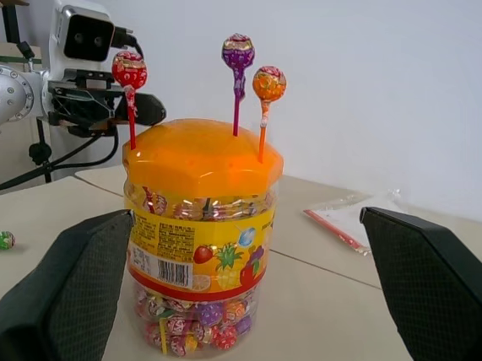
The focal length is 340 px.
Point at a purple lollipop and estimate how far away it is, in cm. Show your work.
Position in the image: (211, 312)
Edge pixels: (199, 314), (222, 314)
Size in pixels = 222 − 199 = 23 px
Real size ≈ 1.8 cm
Distance = focal length × real size / size in pixels = 340 × 1.8 / 23 = 26.6 cm
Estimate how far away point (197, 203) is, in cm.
22.3
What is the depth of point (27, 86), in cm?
33.1
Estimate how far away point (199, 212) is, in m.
0.22
